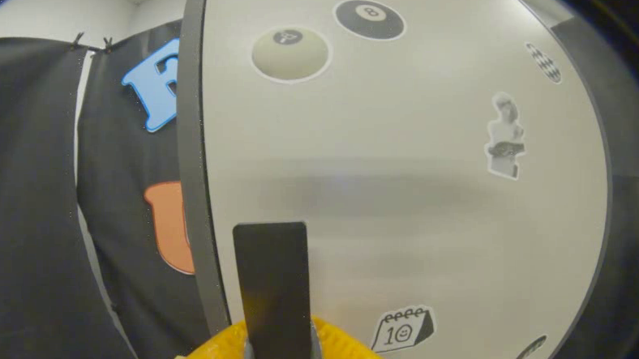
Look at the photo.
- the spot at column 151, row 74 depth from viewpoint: 65.4 centimeters
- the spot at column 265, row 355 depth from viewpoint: 9.7 centimeters
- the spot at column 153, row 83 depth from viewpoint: 65.1 centimeters
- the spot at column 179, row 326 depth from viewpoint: 57.2 centimeters
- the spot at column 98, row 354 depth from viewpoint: 44.3 centimeters
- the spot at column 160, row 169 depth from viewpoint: 62.1 centimeters
